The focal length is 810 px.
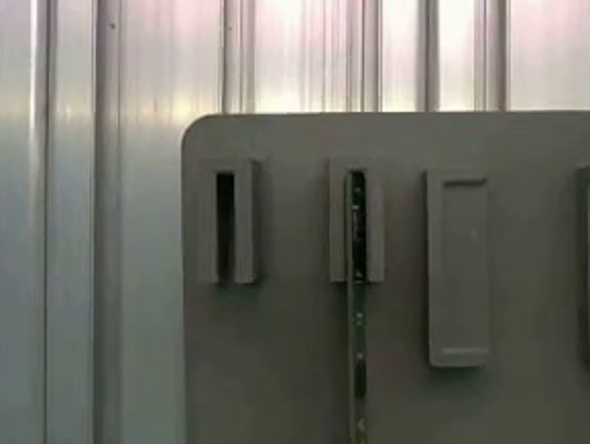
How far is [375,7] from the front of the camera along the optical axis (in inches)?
9.99

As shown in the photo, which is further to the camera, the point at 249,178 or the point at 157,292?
the point at 157,292

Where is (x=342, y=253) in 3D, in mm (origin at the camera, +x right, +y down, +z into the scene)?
(14, 9, 228)

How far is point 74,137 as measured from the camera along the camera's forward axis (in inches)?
10.10

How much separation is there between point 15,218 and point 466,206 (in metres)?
0.139

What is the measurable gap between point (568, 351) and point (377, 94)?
0.321 ft

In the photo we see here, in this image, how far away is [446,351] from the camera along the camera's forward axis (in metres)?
0.231

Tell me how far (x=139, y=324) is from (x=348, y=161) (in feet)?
0.277

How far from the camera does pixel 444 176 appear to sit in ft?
0.759

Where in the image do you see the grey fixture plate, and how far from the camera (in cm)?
(556, 416), 23.9 cm

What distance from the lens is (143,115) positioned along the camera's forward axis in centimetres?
25.5

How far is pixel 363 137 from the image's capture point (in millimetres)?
242

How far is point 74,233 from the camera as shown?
25.6cm

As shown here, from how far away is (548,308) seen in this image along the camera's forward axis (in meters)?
0.239

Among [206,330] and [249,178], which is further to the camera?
[206,330]

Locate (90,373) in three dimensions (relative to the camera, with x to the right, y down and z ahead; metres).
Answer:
(-0.063, 0.047, 0.255)
